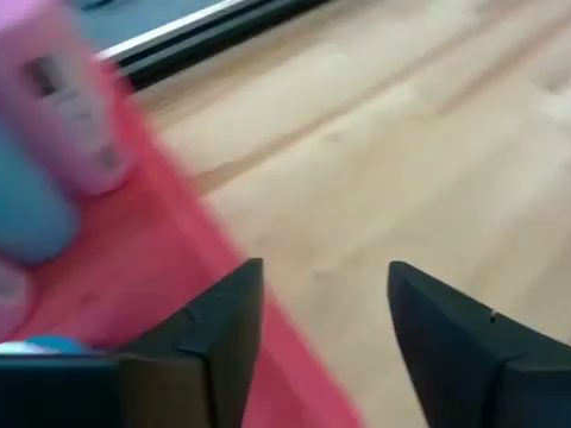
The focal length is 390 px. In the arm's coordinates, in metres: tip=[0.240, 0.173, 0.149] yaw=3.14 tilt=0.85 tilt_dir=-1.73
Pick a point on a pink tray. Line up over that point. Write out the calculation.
Pink tray: at (151, 253)
Where the gripper would land: (272, 354)
Gap right in the image ≈ -0.077 m
Gap up in the image ≈ 0.057 m
Image right, in the arm's axes = (cos(yaw), sin(yaw)) = (cos(3.14), sin(3.14)) = (-1.000, 0.002)
Image up, in the arm's axes = (-sin(yaw), cos(yaw)) = (-0.002, -1.000)
Move = gap right × image right + gap up × image up = -0.077 × (-1.000, 0.002) + 0.057 × (-0.002, -1.000) = (0.077, -0.057) m
Target = tip + move = (0.240, 0.173) + (0.077, -0.057) = (0.317, 0.116) m
Length of the move = √(0.077² + (-0.057)²) = 0.096 m
Already lined up (within 0.02 m)? 0.096 ≥ 0.02, so no
